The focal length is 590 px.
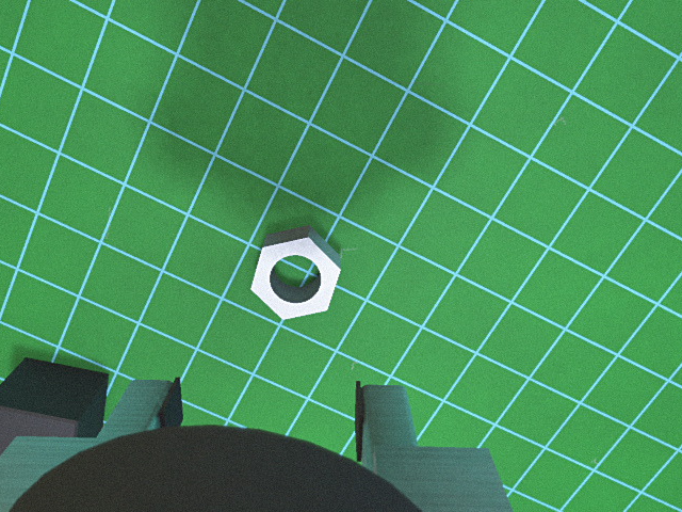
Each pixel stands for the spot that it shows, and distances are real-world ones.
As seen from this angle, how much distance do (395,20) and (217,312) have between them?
0.139 meters

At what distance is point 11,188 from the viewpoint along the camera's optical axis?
236 millimetres

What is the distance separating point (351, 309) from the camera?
25.9cm

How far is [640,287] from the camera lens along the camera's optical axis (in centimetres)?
25.9

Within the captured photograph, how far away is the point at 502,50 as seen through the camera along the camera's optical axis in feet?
0.737

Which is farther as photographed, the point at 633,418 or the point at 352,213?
the point at 633,418

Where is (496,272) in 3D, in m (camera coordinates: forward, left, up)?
(0.255, -0.066, -0.007)

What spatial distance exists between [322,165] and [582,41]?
0.352 ft

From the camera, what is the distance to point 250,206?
0.242 metres

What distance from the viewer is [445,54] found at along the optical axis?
0.224 m

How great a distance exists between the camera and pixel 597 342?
0.879 ft

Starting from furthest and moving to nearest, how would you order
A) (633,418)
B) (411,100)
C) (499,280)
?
1. (633,418)
2. (499,280)
3. (411,100)

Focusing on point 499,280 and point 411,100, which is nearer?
point 411,100

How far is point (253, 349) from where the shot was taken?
26.4 cm

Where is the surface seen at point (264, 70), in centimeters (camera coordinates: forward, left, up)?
(22.4, 2.9, 7.1)

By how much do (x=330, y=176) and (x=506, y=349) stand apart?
11.1cm

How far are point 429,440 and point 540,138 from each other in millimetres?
146
